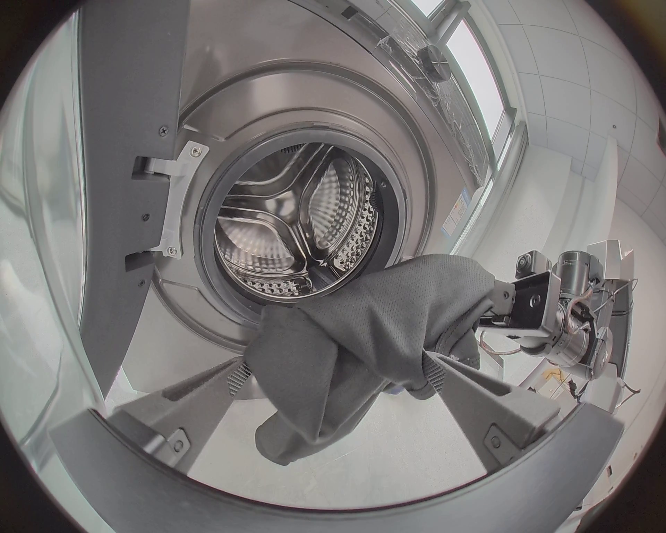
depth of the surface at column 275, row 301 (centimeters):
34.2
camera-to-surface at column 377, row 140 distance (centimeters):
20.5
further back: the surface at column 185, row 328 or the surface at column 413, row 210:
surface at column 413, row 210
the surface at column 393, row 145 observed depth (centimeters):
21.8
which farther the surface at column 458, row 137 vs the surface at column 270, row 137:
surface at column 458, row 137
